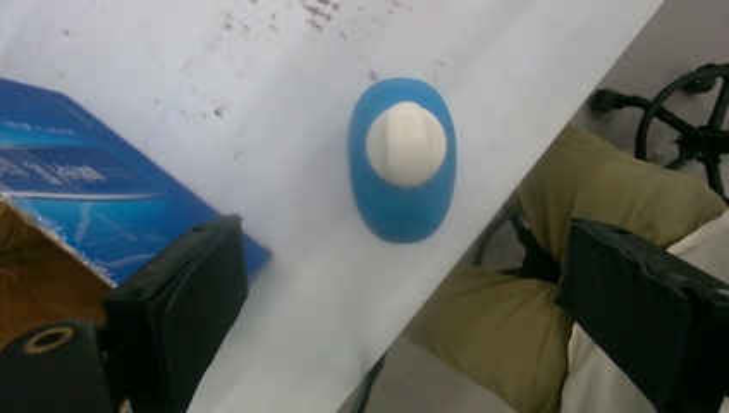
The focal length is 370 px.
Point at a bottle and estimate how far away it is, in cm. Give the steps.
Position in the image: (399, 210)
Endpoints: (402, 78), (402, 241)
Size in the image = 241 - 78 = 163 px
True size ≈ 8.0 cm
Distance from the camera = focal length * true size / size in the image = 370 * 8.0 / 163 = 18.2 cm
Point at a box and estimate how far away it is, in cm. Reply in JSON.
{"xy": [81, 195], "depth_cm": 22.4}
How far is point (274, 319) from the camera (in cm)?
35.7
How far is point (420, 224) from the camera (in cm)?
18.5
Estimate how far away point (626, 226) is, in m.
0.45
